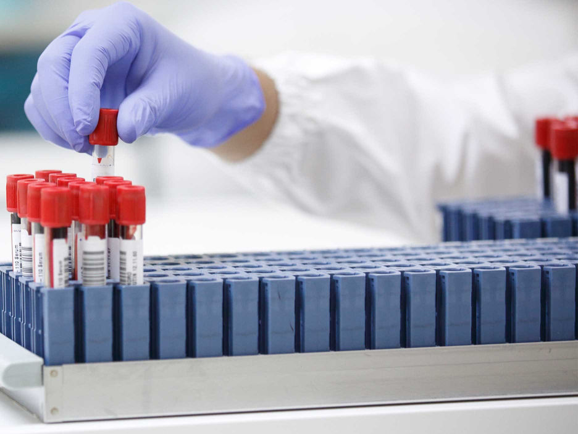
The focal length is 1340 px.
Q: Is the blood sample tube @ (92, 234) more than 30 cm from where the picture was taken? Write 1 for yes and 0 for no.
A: 1
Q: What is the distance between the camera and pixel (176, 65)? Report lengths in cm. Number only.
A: 83.8
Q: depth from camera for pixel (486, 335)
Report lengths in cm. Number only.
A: 71.8
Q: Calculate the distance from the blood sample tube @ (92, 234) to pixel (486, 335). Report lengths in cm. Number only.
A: 22.0
